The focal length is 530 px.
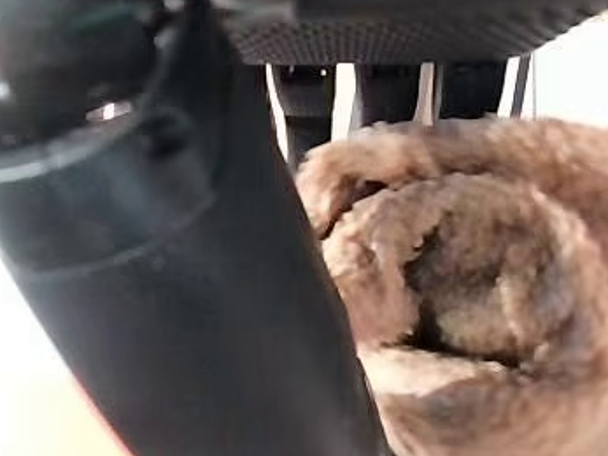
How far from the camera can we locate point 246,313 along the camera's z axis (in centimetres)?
6.6

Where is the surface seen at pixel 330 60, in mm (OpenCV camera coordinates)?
(5, -30, 94)

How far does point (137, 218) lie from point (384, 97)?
0.087 m

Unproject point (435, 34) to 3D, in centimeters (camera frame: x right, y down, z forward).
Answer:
(1.8, -2.7, 7.2)

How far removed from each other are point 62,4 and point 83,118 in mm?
11

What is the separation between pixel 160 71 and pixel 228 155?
1.1 cm

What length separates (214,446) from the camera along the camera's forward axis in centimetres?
7.8

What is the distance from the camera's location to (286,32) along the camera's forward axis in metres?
0.079

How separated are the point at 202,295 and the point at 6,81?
3.0 cm

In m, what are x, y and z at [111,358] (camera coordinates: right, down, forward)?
(-0.024, 0.016, 0.067)

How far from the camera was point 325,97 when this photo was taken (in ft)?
0.435

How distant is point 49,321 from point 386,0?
53mm

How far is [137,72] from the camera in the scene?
0.174ft

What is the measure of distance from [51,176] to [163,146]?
0.011 metres

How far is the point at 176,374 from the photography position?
6.9 cm

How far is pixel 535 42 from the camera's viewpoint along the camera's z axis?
0.076 m

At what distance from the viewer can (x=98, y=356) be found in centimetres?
6.6

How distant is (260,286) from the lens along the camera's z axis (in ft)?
0.216
